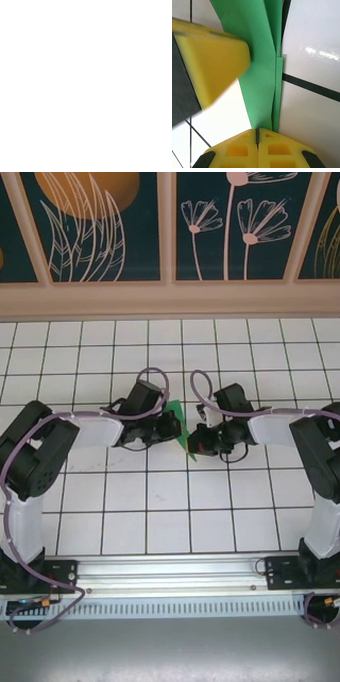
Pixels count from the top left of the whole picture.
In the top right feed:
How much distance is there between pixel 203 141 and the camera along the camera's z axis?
0.514ft

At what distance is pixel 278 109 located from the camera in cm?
8.0

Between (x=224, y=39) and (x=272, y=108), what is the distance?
46 mm

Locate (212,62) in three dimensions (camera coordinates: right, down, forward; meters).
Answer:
(-0.019, -0.009, 0.061)

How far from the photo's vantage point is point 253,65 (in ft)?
0.277

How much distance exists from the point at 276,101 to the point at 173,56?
5.5 cm

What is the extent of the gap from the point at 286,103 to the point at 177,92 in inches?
2.18

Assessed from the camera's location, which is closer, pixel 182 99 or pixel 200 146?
pixel 182 99

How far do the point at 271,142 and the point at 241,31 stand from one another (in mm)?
66

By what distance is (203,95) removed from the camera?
0.062 meters

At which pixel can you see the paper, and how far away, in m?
[262,70], 0.081 m

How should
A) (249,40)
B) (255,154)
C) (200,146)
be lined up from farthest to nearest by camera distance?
1. (200,146)
2. (249,40)
3. (255,154)

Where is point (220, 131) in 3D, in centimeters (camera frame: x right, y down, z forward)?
(-3.3, 4.4, 12.8)

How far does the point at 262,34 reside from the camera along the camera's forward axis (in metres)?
0.075

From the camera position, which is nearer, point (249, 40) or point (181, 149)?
point (249, 40)

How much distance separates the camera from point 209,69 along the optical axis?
0.198ft

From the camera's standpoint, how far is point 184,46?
51mm

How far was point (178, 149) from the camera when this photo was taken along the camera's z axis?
0.222 m
